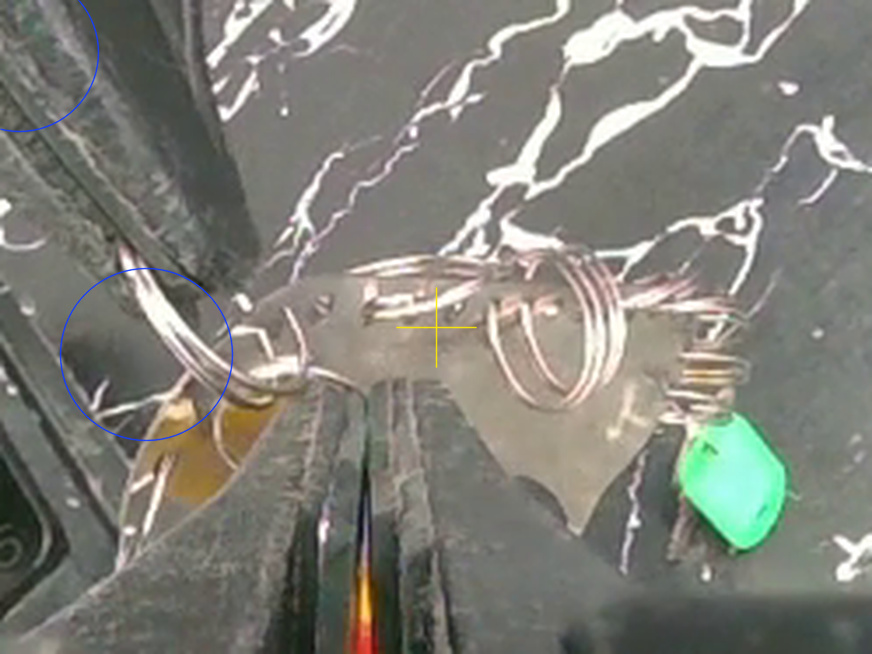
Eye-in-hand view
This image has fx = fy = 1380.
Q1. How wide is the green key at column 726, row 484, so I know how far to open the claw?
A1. 28mm.

